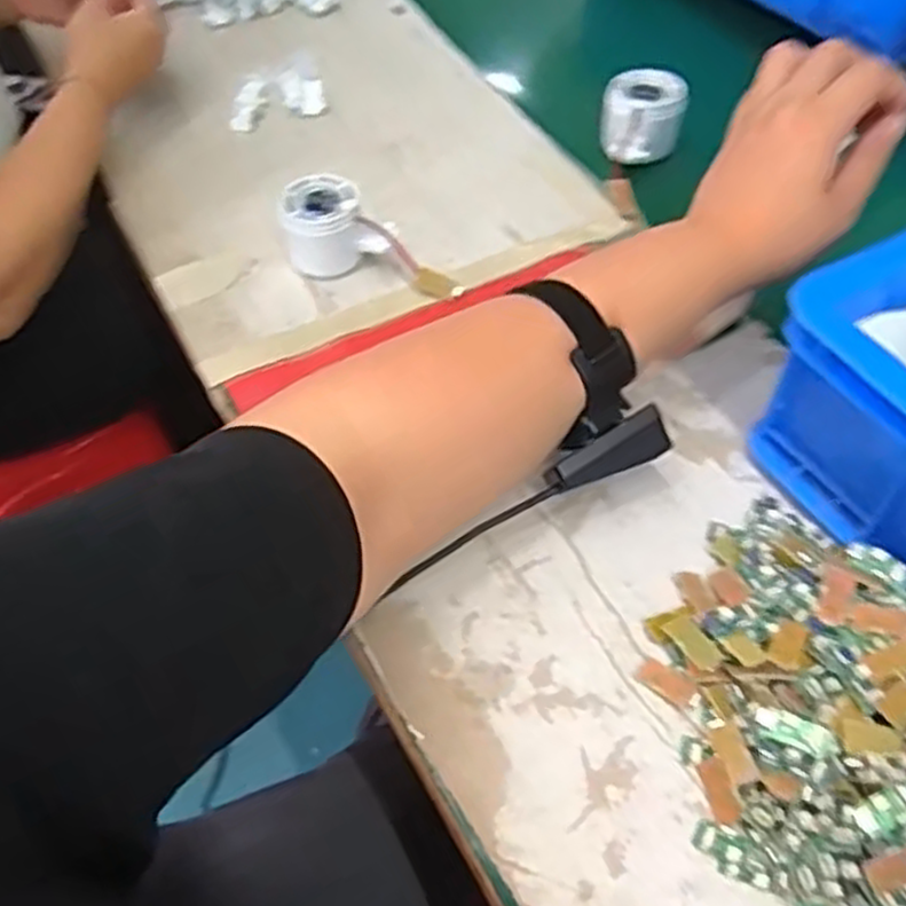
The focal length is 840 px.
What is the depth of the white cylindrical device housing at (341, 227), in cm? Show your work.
Endpoints: (297, 180), (351, 273)
Physical span ≈ 7.9 cm
Span in the image = sqrt((351 - 297)^2 + (273 - 180)^2) = 108 px
Distance = focal length * physical span / span in the image = 840 * 7.9 / 108 = 61.4 cm
